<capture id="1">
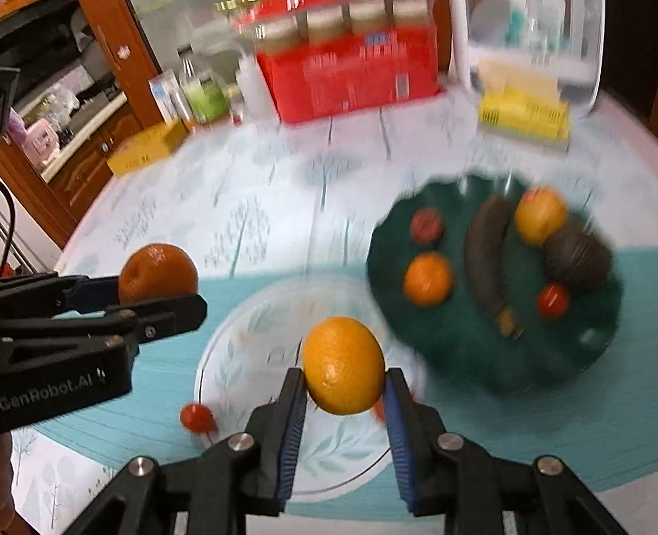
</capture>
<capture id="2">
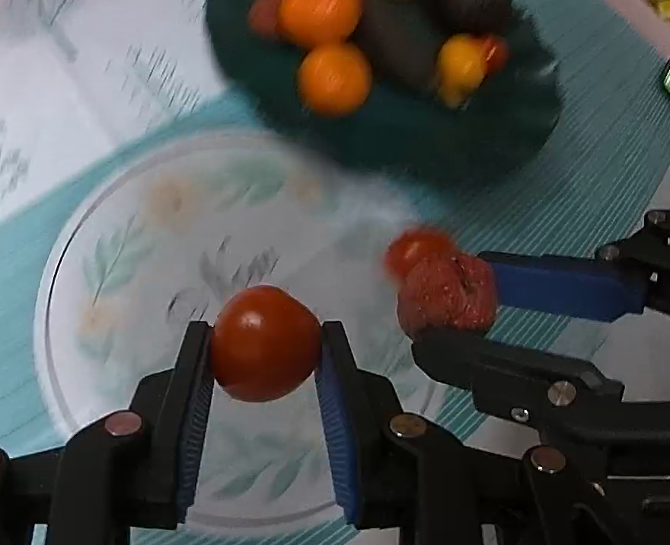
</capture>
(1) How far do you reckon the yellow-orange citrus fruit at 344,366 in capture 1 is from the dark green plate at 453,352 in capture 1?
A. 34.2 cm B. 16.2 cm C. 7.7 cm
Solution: B
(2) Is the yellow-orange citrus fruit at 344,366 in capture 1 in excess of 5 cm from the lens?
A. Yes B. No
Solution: A
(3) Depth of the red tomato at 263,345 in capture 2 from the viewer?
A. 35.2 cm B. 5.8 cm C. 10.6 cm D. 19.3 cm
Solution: C
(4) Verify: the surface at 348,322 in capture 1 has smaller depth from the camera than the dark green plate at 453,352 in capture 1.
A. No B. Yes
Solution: B
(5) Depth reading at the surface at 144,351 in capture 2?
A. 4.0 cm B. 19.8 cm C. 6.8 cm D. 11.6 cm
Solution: B
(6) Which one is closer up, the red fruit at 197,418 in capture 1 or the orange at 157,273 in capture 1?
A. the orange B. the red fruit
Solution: A
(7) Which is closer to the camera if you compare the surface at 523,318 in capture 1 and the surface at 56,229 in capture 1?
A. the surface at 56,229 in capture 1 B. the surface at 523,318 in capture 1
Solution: B
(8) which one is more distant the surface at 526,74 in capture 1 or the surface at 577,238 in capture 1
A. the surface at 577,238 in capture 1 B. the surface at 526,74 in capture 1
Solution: B
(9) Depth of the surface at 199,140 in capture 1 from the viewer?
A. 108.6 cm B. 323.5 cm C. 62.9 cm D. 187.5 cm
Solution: C
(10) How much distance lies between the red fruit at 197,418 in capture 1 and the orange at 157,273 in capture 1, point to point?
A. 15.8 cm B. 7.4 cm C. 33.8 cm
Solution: A
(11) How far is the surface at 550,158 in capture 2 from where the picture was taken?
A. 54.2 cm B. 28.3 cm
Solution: B
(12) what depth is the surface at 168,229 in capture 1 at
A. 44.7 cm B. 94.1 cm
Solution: A
